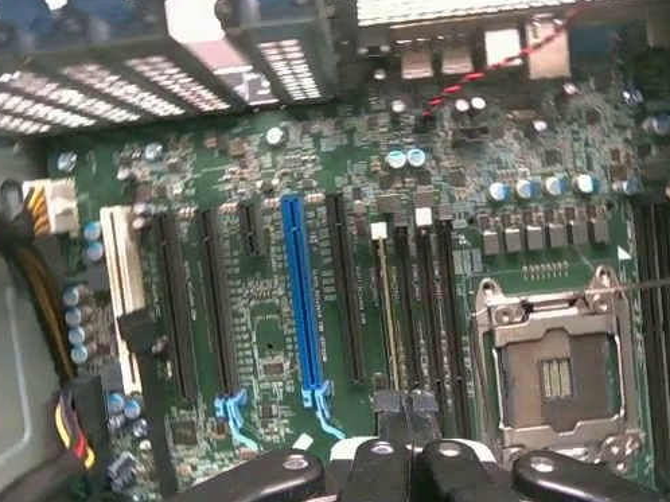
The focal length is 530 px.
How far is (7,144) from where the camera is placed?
0.24m

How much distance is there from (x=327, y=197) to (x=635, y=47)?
156 mm

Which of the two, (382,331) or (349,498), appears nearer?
(349,498)

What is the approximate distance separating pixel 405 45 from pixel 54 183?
0.17 metres

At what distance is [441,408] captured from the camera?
254 mm

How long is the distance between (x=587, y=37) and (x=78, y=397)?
28.3 cm

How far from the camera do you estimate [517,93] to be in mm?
243

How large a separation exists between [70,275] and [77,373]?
48 mm

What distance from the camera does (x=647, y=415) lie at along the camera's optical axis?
0.824 ft

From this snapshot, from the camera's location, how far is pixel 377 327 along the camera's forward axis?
0.26 m

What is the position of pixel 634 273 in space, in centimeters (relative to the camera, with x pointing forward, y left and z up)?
(24.6, -14.4, -1.1)

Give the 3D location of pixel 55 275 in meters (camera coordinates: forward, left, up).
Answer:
(0.256, 0.131, -0.011)

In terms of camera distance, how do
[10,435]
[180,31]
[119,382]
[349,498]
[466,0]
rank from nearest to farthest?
[349,498] → [180,31] → [466,0] → [10,435] → [119,382]

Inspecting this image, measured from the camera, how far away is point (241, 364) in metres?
0.26

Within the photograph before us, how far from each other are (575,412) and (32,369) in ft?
0.83

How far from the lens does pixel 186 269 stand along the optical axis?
26.1 cm

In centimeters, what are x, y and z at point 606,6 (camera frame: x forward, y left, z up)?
(20.7, -11.2, 10.1)

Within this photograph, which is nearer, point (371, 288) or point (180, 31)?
point (180, 31)

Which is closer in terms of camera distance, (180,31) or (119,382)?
(180,31)

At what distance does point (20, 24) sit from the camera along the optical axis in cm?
14.2

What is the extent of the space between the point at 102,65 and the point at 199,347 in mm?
145

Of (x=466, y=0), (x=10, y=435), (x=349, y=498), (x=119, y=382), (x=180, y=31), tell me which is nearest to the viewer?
(x=349, y=498)

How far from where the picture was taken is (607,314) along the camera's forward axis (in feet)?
0.80
